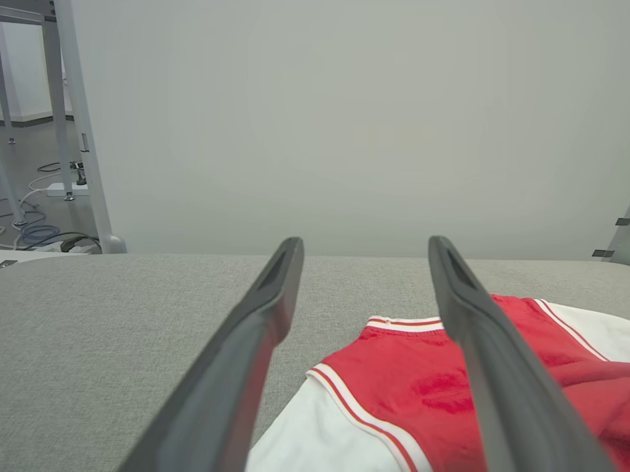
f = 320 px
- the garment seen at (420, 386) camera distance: 26 cm
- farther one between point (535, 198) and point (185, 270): Point (535, 198)
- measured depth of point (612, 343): 32 cm
